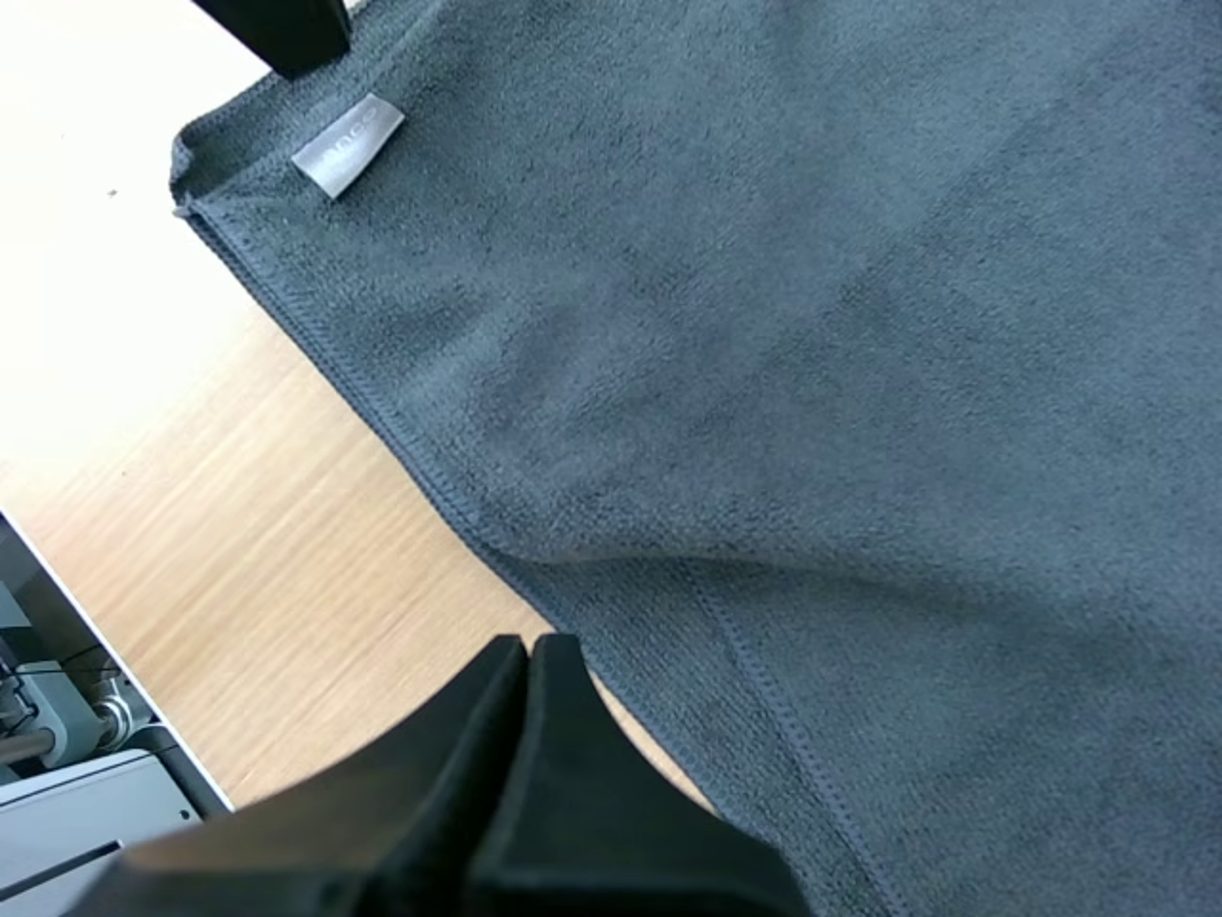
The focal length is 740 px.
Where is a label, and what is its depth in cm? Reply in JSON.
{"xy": [346, 148], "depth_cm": 22.2}
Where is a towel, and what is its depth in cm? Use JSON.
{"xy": [860, 285], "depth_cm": 20.5}
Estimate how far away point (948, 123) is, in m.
0.21
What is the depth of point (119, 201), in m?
0.23
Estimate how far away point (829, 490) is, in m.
0.19
